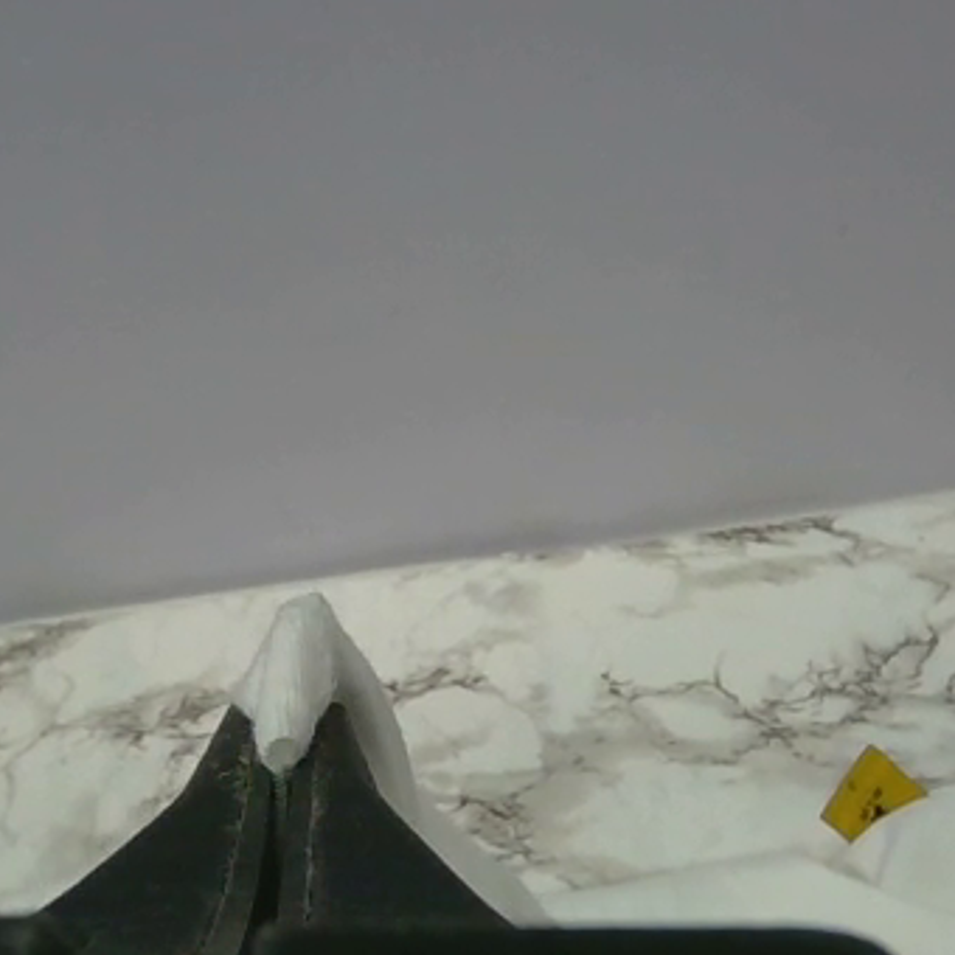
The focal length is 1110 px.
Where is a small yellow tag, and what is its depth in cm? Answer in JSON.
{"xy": [872, 790], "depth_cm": 46.1}
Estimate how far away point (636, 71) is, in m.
0.378
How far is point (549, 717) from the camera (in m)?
0.542
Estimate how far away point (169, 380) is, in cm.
53.5
